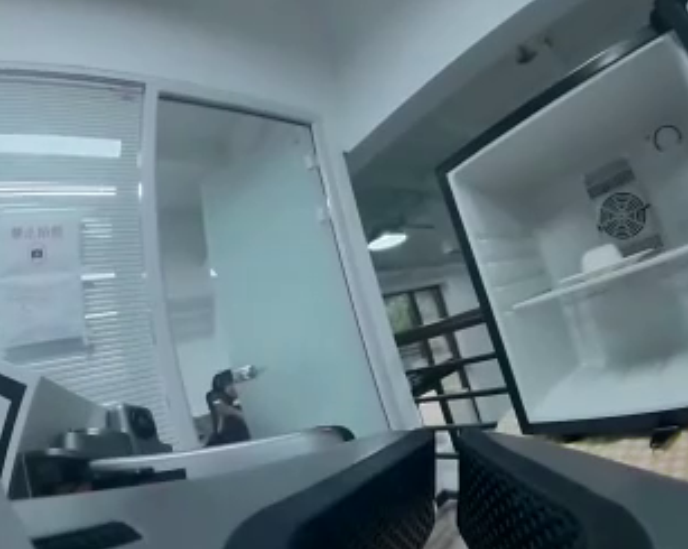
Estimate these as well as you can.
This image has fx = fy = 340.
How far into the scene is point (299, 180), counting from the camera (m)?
1.91 metres

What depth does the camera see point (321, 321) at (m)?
1.73 metres

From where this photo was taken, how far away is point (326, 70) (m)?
2.16 metres

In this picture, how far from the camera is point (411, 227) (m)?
3.85 metres

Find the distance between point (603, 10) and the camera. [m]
1.65 metres

